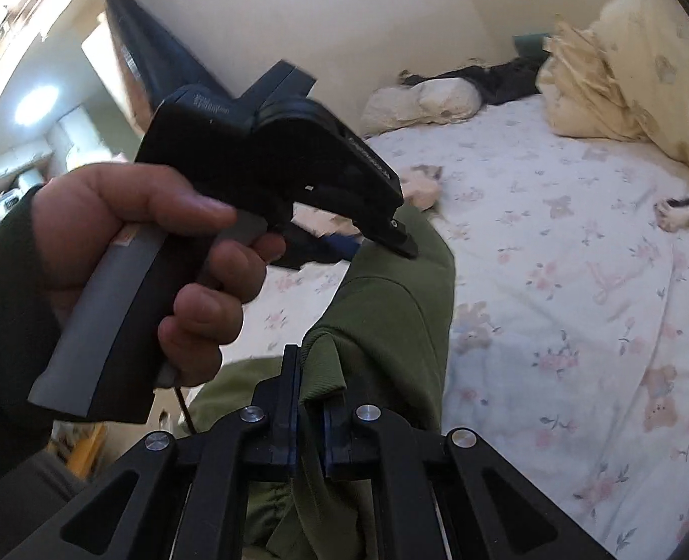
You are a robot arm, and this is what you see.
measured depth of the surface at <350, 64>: 1.36 meters
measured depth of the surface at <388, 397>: 0.14 meters
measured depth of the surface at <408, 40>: 1.29 meters
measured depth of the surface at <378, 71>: 1.39 meters
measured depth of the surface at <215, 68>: 1.26 meters
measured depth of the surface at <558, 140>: 0.54 meters
